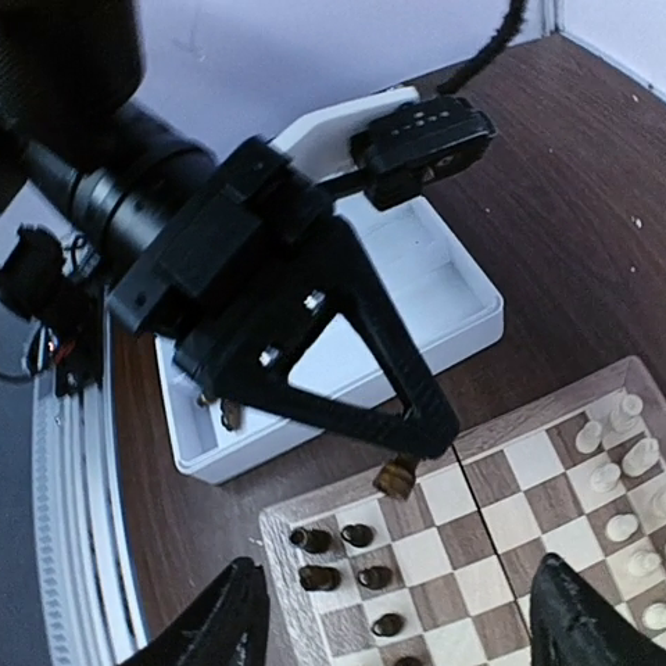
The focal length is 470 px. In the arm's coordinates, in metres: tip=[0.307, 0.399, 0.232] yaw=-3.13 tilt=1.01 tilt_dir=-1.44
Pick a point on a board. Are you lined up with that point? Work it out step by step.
Board: at (509, 498)
Where the gripper would land if lowered vertically: (461, 594)
Offset right in the image ≈ 0.033 m
Offset up in the image ≈ 0.057 m
Image right, in the arm's axes = (cos(yaw), sin(yaw)) = (cos(-3.13), sin(-3.13)) = (-1.000, -0.012)
Image up, in the arm's axes = (-sin(yaw), cos(yaw)) = (0.012, -1.000)
Move = offset right × image right + offset up × image up = 0.033 × (-1.000, -0.012) + 0.057 × (0.012, -1.000) = (-0.032, -0.057) m
Goal = tip + move = (0.307, 0.399) + (-0.032, -0.057) = (0.275, 0.342) m
Length of the move = √((-0.032)² + (-0.057)²) = 0.065 m
Lined up (within 0.02 m)? 0.065 ≥ 0.02, so no
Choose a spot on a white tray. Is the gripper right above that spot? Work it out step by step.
White tray: at (451, 305)
Where the gripper would land if lowered vertically: (461, 594)
Offset right in the image ≈ 0.008 m (measured in the arm's xy plane; from this camera angle, the point appears left of the landing spot)
Offset up in the image ≈ 0.218 m
Image right, in the arm's axes = (cos(yaw), sin(yaw)) = (cos(-3.13), sin(-3.13)) = (-1.000, -0.012)
Image up, in the arm's axes = (-sin(yaw), cos(yaw)) = (0.012, -1.000)
Move = offset right × image right + offset up × image up = 0.008 × (-1.000, -0.012) + 0.218 × (0.012, -1.000) = (-0.005, -0.218) m
Goal = tip + move = (0.307, 0.399) + (-0.005, -0.218) = (0.302, 0.181) m
Length of the move = √((-0.005)² + (-0.218)²) = 0.218 m
Lined up (within 0.02 m)? 0.218 ≥ 0.02, so no
